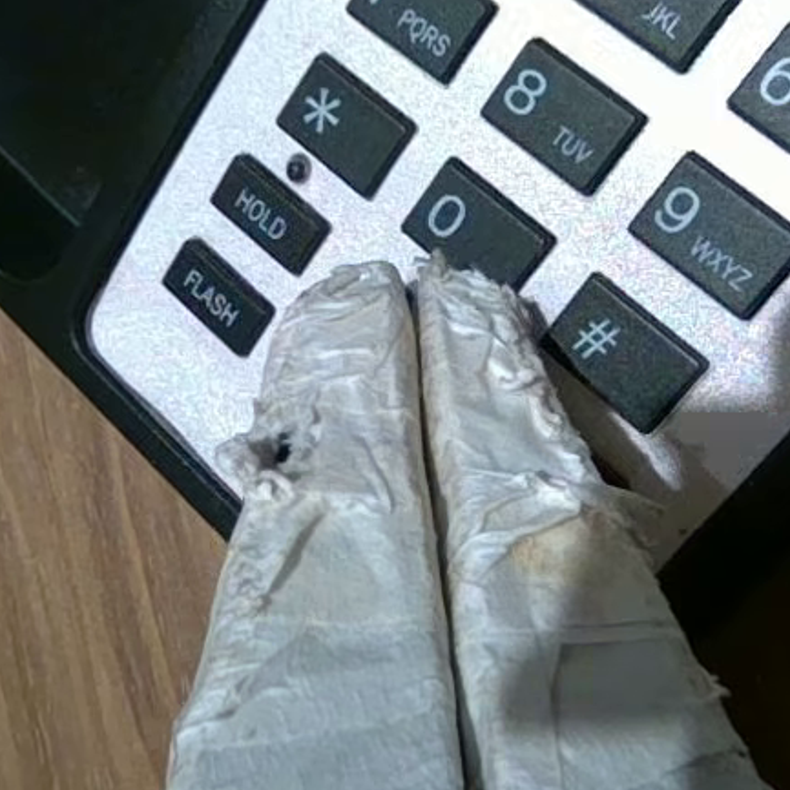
Looking at this picture, how long is the keys at pixel (x=593, y=79)?
[A] 84 mm [B] 16 mm [C] 27 mm [D] 48 mm
[B]
how wide would u say the keys at pixel (x=593, y=79) is
10 mm
Find the depth of the keys at pixel (x=593, y=79).
[A] 89 mm [B] 62 mm [C] 44 mm [D] 126 mm
[D]
